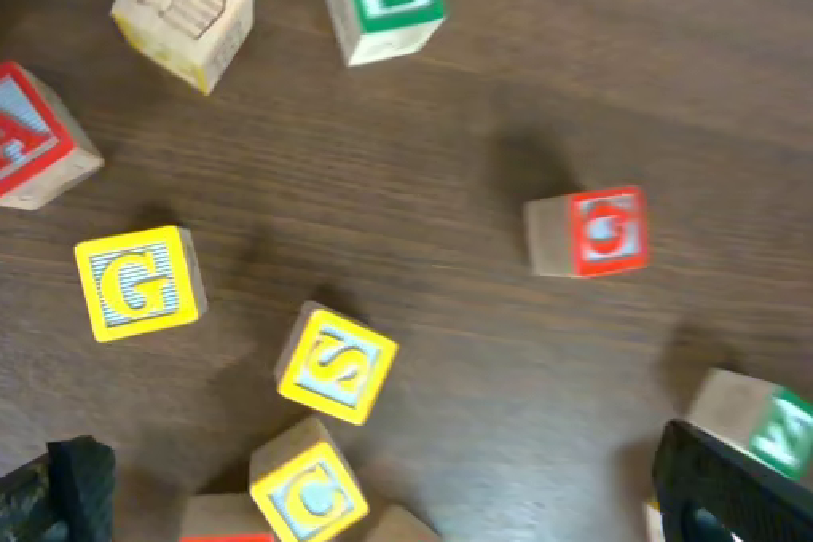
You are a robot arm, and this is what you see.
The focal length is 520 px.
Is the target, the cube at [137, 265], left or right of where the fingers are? left
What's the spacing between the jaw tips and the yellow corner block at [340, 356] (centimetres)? 7.5 centimetres
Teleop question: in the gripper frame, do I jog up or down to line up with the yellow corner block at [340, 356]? down
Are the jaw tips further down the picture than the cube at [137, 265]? yes
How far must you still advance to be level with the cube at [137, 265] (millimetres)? 71 millimetres
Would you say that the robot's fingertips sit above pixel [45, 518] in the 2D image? yes
